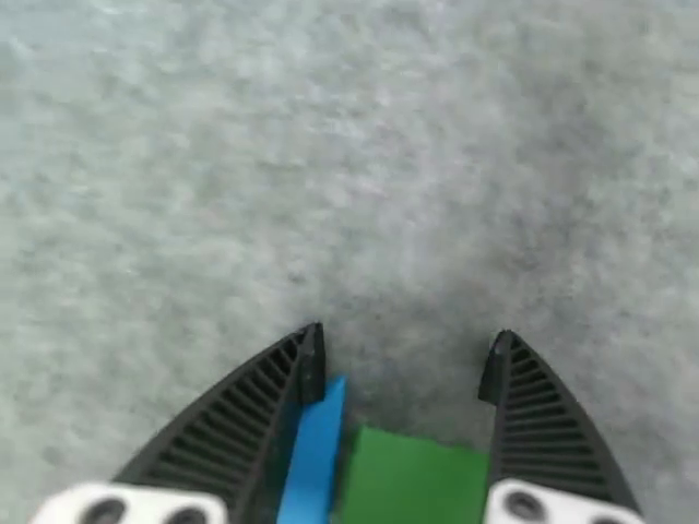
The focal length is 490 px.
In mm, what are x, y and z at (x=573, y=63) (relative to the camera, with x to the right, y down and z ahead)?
(57, -53, 132)

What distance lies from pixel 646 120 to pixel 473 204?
2.07 inches

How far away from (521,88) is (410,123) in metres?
0.031

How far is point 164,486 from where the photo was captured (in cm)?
7.7

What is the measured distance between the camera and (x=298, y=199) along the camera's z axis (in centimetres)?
12.4

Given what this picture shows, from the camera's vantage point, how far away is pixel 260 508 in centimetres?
8.1

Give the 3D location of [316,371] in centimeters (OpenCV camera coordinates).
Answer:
(-1.0, 2.4, 11.0)

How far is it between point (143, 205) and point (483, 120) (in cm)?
8.9

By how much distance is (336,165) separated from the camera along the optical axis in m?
0.126

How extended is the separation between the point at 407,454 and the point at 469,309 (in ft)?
0.124

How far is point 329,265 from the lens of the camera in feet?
0.402

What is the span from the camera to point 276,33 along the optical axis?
0.129 m

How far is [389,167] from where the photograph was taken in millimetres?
126

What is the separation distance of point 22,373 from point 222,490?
0.068 meters

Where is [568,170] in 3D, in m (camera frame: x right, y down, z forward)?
(0.054, -0.024, 0.129)

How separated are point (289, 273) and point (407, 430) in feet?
0.157

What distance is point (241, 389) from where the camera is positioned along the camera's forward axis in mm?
100

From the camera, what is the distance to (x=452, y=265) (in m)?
0.125
